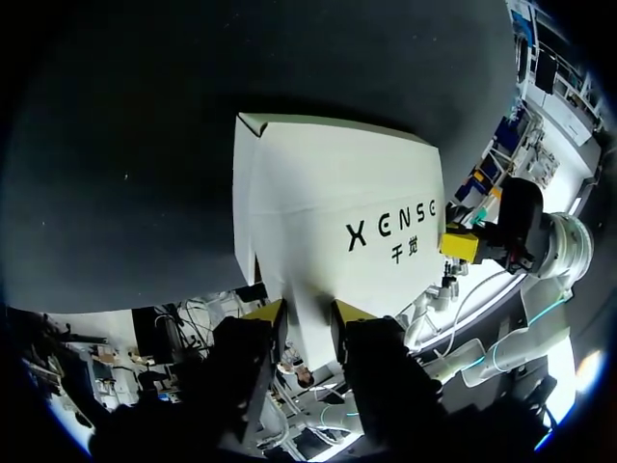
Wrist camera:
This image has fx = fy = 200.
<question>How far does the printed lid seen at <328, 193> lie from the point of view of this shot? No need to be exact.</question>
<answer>Around 100 millimetres.</answer>
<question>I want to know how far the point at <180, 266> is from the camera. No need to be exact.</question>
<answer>Around 170 millimetres.</answer>
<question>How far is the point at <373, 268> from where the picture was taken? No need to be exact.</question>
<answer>Around 128 millimetres.</answer>
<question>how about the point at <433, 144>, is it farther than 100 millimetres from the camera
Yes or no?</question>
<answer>Yes.</answer>
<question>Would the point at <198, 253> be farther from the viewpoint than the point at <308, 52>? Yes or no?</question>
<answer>Yes.</answer>
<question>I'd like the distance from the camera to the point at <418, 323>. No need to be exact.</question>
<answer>Around 1194 millimetres.</answer>
